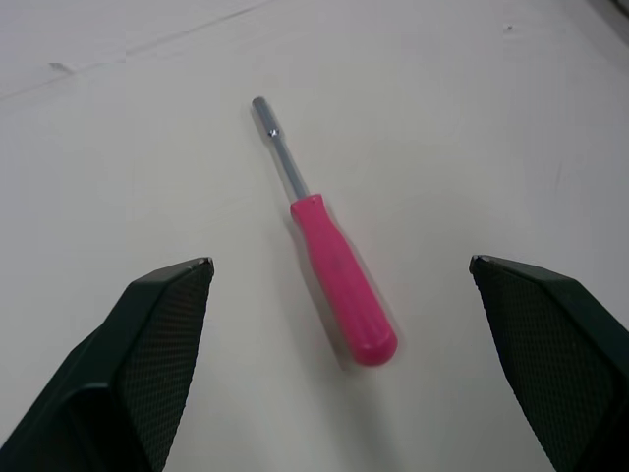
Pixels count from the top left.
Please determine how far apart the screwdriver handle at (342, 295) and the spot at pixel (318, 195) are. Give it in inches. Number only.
2.1

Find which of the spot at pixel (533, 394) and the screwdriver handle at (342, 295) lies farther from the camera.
screwdriver handle at (342, 295)

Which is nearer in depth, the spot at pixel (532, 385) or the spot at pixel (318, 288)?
spot at pixel (532, 385)

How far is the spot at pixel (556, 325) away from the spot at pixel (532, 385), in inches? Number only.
0.6

